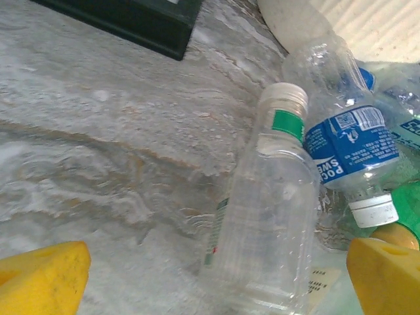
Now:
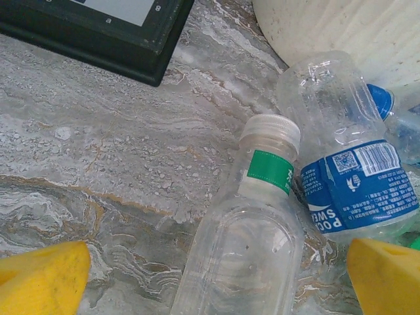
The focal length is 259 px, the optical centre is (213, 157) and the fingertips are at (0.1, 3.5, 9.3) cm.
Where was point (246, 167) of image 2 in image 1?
[269, 122]
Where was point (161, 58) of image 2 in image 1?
[188, 34]
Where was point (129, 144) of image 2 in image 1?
[160, 108]
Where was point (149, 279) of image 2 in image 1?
[185, 221]
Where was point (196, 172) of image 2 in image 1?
[218, 134]
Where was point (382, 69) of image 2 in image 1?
[366, 54]
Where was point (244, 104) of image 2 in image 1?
[254, 81]
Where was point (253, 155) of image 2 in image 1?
[275, 113]
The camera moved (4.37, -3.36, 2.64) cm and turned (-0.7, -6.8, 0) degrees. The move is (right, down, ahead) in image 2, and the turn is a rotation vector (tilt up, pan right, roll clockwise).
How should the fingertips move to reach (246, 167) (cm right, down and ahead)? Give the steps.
Match in image 1: (269, 122)
Lens distortion: small
With the camera's turn undone = (269, 122) rotated by (0.7, 6.8, 0) degrees = (302, 118)
Shift in x = 302 - 246 = 56 px
Pixels from centre = 302 - 213 = 89 px
Depth = (focal length * move right - pixels from centre * move ahead) / shift = (259 * 4.37 - 89 * 2.64) / 56 = (1131.83 - 234.96) / 56 = 896.87 / 56 = 16.0 cm
Right of the camera = (x - centre x) * depth / focal length = (246 - 213) * 16.0 / 259 = 2.0 cm
Down from the camera = (y - centre y) * depth / focal length = (167 - 157) * 16.0 / 259 = 0.6 cm
Offset = (right, down, depth) - fingertips = (2.0, 0.6, 16.0) - (0.1, 3.5, 9.3) = (1.9, -2.9, 6.7) cm
Between the fingers? no
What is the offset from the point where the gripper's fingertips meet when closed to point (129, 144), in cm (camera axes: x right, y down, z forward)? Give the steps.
Match in image 1: (160, 108)
Lens distortion: small
With the camera's turn undone = (160, 108) rotated by (0.7, 6.8, 0) degrees = (191, 106)
Shift in x = 191 - 129 = 62 px
Pixels from centre = 191 - 213 = -22 px
Depth = (focal length * move right - pixels from centre * move ahead) / shift = (259 * 4.37 - (-22) * 2.64) / 62 = (1131.83 - (-58.08)) / 62 = 1189.91 / 62 = 19.2 cm
Right of the camera = (x - centre x) * depth / focal length = (129 - 213) * 19.2 / 259 = -6.2 cm
Down from the camera = (y - centre y) * depth / focal length = (144 - 157) * 19.2 / 259 = -1.0 cm
Offset = (right, down, depth) - fingertips = (-6.2, -1.0, 19.2) - (0.1, 3.5, 9.3) = (-6.3, -4.5, 9.9) cm
Between the fingers? no
